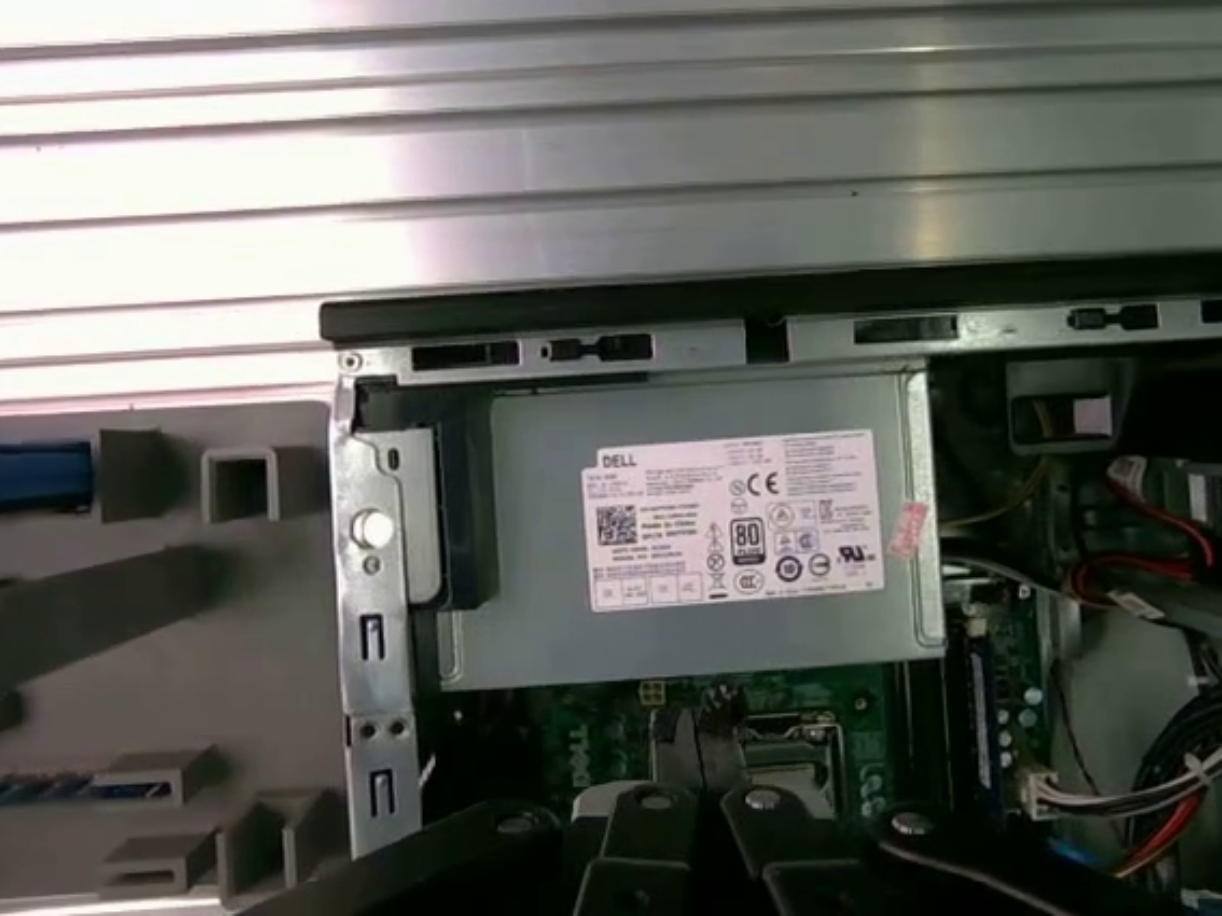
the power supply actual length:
10.6 centimeters
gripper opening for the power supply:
7.6 centimeters
